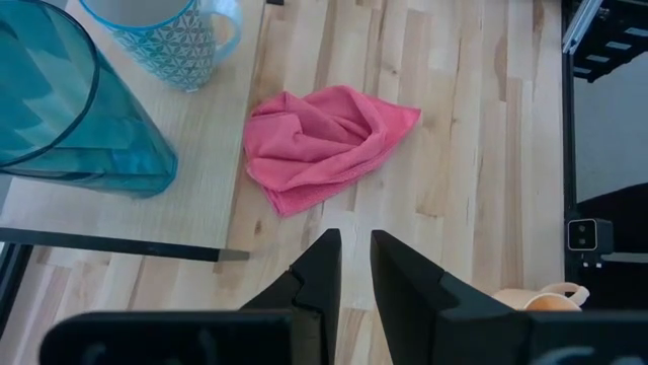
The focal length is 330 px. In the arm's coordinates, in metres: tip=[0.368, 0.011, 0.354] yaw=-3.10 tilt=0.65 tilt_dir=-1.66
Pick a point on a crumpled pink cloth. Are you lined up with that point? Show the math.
Crumpled pink cloth: at (324, 147)
Spot straight below the gripper: (310, 276)
Error right in the picture ≈ 0.015 m
Error up in the picture ≈ 0.170 m
Picture right, in the arm's axes = (cos(yaw), sin(yaw)) = (cos(-3.10), sin(-3.10)) = (-0.999, -0.042)
Picture up, in the arm's axes = (-sin(yaw), cos(yaw)) = (0.042, -0.999)
Move = error right * picture right + error up * picture up = 0.015 * (-0.999, -0.042) + 0.170 * (0.042, -0.999) = (-0.008, -0.170) m
New position = tip + move = (0.368, 0.011) + (-0.008, -0.170) = (0.360, -0.159) m
Distance to move = sqrt((-0.008)^2 + (-0.170)^2) = 0.170 m
Lined up (within 0.02 m)? 0.170 >= 0.02, so no
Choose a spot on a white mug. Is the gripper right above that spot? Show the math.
White mug: at (166, 41)
Spot straight below the gripper: (310, 276)
Error right in the picture ≈ -0.120 m
Error up in the picture ≈ 0.161 m
Picture right, in the arm's axes = (cos(yaw), sin(yaw)) = (cos(-3.10), sin(-3.10)) = (-0.999, -0.042)
Picture up, in the arm's axes = (-sin(yaw), cos(yaw)) = (0.042, -0.999)
Move = error right * picture right + error up * picture up = -0.120 * (-0.999, -0.042) + 0.161 * (0.042, -0.999) = (0.127, -0.156) m
New position = tip + move = (0.368, 0.011) + (0.127, -0.156) = (0.495, -0.145) m
Distance to move = sqrt(0.127^2 + (-0.156)^2) = 0.201 m
Lined up (within 0.02 m)? 0.201 >= 0.02, so no
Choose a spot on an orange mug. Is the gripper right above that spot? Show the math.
Orange mug: at (548, 297)
Spot straight below the gripper: (310, 276)
Error right in the picture ≈ 0.273 m
Error up in the picture ≈ -0.027 m
Picture right, in the arm's axes = (cos(yaw), sin(yaw)) = (cos(-3.10), sin(-3.10)) = (-0.999, -0.042)
Picture up, in the arm's axes = (-sin(yaw), cos(yaw)) = (0.042, -0.999)
Move = error right * picture right + error up * picture up = 0.273 * (-0.999, -0.042) + (-0.027) * (0.042, -0.999) = (-0.274, 0.016) m
New position = tip + move = (0.368, 0.011) + (-0.274, 0.016) = (0.094, 0.027) m
Distance to move = sqrt((-0.274)^2 + 0.016^2) = 0.274 m
Lined up (within 0.02 m)? 0.274 >= 0.02, so no
